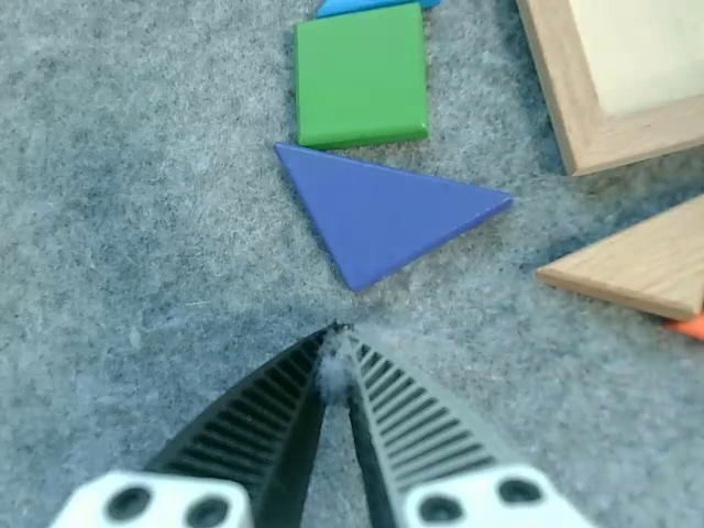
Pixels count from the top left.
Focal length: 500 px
Say the depth of the spot at pixel <237, 84>. (Unit: centimetres) No need to be exact.
roughly 15 cm

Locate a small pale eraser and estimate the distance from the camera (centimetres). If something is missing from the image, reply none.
none

Where in the image do you see a green square, and how far from the camera (in centimetres)? If something is missing from the image, reply none.
<361, 75>, 13 cm

How far does the camera sit from the dark blue triangle @ <386, 220> in centimetres? No need to be exact. If something is missing from the image, reply none.
roughly 13 cm

Range to the spot at pixel <15, 21> in centimetres? No need to be exact.
roughly 16 cm

